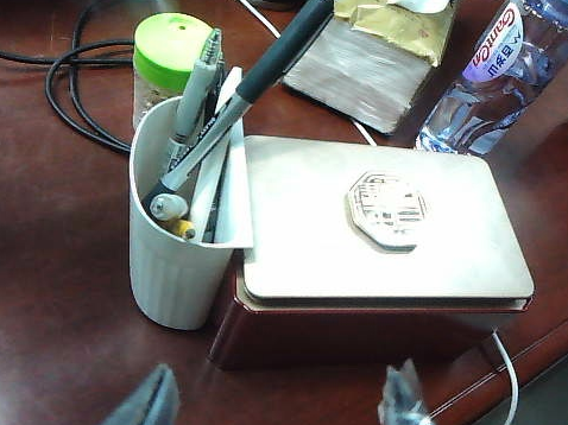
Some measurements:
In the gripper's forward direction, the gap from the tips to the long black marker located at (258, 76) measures 16.6 centimeters.
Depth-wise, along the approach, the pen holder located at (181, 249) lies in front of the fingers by 11.5 centimeters.
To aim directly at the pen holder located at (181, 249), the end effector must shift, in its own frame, down.
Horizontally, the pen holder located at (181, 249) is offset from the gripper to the left.
